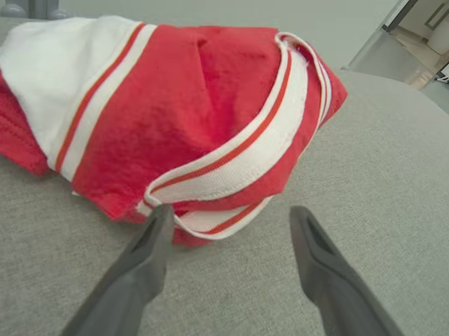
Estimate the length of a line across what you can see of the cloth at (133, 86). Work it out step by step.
Real size ≈ 16.7 cm
Endpoints: (24, 23), (288, 176)
Size in pixels = √((288 − 24)² + (176 − 23)²) = 305 px
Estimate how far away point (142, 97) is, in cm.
14.2
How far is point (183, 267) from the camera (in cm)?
16.9
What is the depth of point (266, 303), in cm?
17.6
